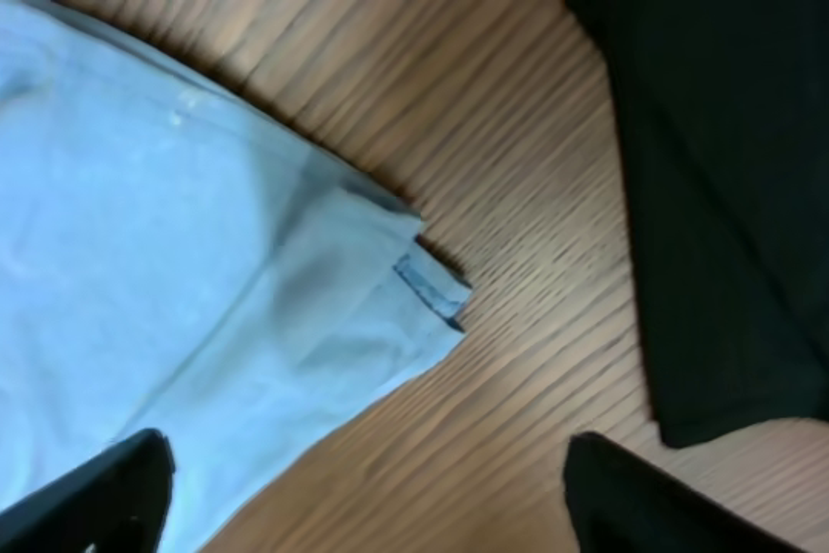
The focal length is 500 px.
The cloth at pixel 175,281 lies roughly 127 mm from the fingertips.
